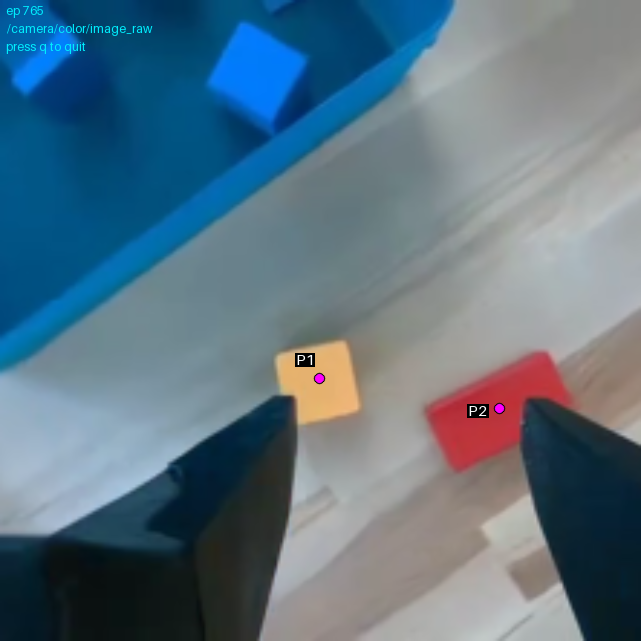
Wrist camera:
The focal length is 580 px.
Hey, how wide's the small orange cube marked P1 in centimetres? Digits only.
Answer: 3.0
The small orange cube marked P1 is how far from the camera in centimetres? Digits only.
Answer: 23.1
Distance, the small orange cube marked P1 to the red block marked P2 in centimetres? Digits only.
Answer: 8.1
